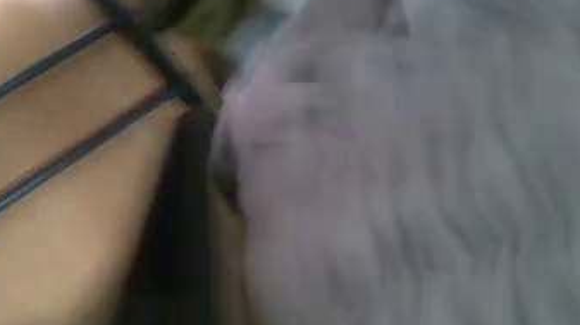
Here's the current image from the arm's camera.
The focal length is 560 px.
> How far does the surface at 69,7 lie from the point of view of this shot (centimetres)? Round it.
89 centimetres
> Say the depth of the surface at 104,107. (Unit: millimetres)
832 millimetres
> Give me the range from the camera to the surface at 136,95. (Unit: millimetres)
849 millimetres
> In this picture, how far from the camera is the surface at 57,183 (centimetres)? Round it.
78 centimetres
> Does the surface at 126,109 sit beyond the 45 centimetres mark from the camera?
yes
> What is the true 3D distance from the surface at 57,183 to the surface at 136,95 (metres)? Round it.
0.18 metres
